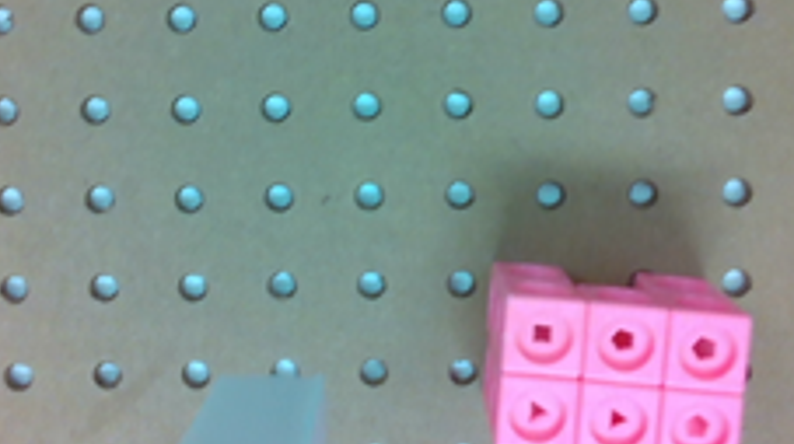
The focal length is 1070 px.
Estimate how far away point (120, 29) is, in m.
0.288
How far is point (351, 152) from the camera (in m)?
0.289
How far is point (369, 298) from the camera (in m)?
0.293
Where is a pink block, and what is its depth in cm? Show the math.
Location: (617, 414)
Edges: (583, 420), (656, 426)
Span in the image = sqrt((656 - 583)^2 + (426 - 420)^2) = 73 px
Real span ≈ 1.7 cm
Distance from the camera = focal length * real span / span in the image = 1070 * 1.7 / 73 = 24.9 cm
